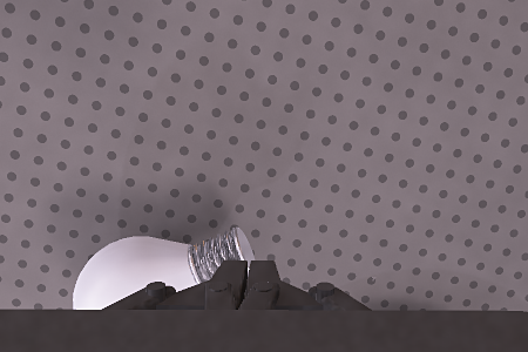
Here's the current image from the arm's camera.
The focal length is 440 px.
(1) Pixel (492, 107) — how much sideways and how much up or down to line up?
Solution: 124 millimeters right, 48 millimeters up
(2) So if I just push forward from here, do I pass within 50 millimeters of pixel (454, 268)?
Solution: no
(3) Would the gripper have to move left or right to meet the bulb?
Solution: left
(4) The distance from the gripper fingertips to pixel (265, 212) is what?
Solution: approx. 114 millimeters
